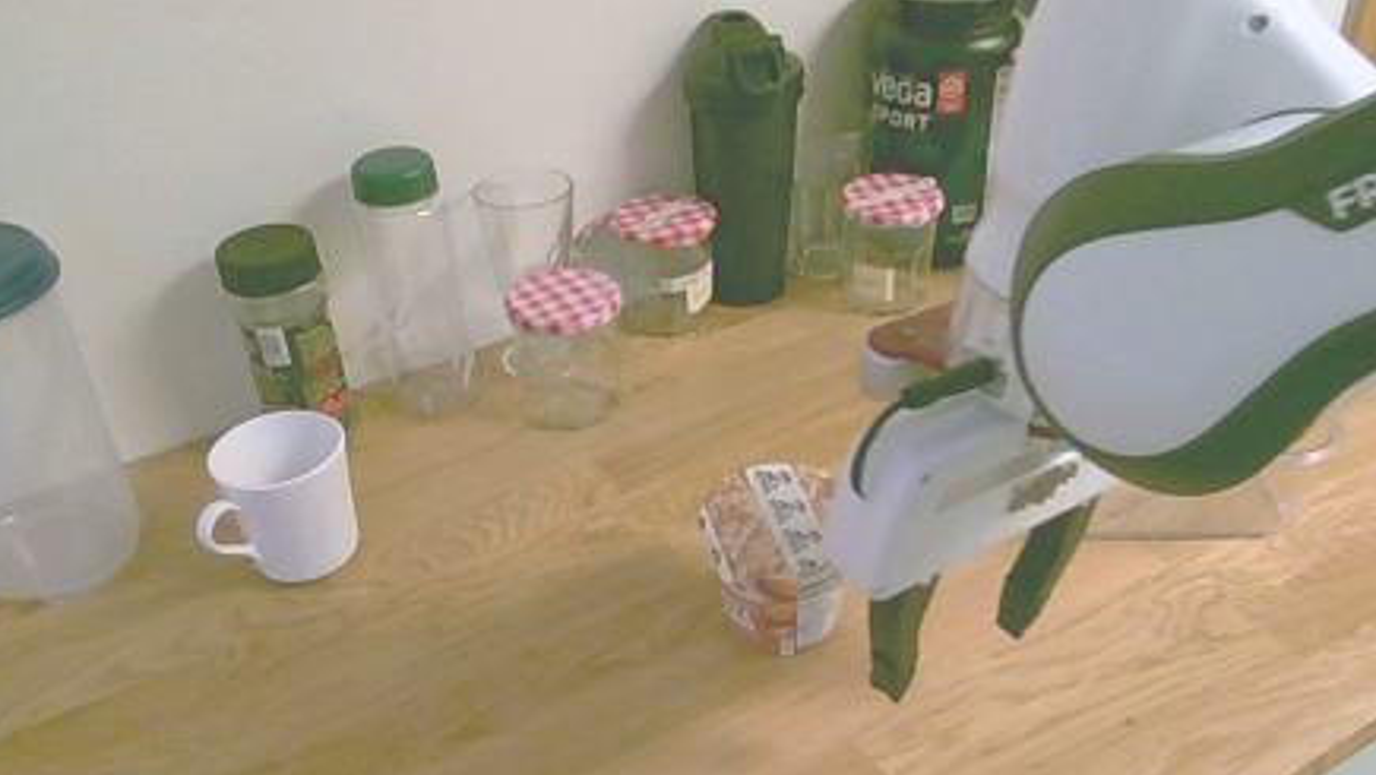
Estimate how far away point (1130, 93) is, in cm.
41.6
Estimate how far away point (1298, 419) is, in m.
0.332
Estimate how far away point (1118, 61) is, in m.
0.414
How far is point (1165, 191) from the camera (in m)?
0.337
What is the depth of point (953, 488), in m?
0.513
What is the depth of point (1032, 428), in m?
0.514
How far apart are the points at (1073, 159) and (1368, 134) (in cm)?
14.4
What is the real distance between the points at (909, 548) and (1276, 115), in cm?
20.9
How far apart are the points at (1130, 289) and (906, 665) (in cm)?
28.7
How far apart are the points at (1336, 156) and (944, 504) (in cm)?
23.4
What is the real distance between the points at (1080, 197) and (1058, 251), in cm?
1.8
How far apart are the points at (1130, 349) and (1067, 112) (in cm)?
12.6
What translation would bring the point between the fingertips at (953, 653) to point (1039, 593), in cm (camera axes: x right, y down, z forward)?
4.2, -3.1, -0.5
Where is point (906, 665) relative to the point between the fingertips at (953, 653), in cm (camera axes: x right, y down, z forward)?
-3.4, -0.1, -4.8
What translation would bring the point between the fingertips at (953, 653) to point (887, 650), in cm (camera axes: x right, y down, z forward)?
-4.2, -0.7, -4.2
